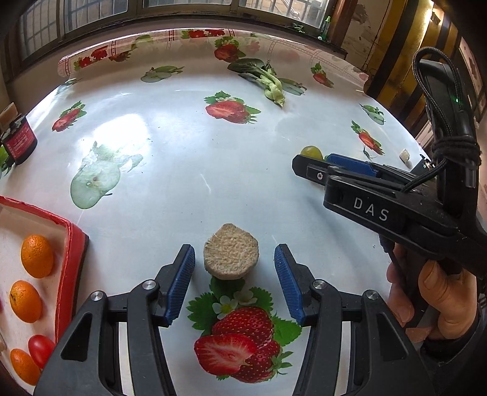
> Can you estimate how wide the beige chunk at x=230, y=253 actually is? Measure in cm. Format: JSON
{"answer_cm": 3.4}
